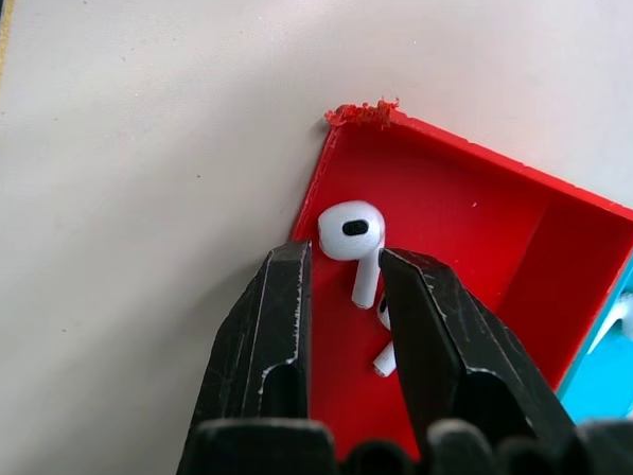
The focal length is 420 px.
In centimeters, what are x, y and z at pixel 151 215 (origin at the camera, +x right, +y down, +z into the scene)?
(-4.4, -0.6, 11.0)

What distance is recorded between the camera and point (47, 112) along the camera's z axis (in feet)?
0.330

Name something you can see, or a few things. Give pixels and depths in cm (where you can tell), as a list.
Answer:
- earbud (355, 239): 11.0 cm
- red tray (482, 239)

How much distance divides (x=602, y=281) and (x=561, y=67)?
68 mm

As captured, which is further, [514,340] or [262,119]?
[262,119]

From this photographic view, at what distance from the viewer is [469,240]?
125 millimetres

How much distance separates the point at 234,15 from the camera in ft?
0.337

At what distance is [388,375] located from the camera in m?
0.132

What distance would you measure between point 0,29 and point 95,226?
4.8cm

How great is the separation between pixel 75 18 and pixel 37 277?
0.065 m

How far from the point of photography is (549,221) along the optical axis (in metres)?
0.122

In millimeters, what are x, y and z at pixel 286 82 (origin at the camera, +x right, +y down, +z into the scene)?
(-8, -41, 109)

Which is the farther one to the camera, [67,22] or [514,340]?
[67,22]

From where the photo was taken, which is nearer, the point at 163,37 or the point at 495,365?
the point at 495,365

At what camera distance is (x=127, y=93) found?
103mm

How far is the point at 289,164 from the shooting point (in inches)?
4.46

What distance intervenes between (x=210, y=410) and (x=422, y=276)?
4.3 cm

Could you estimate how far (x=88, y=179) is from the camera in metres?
0.105
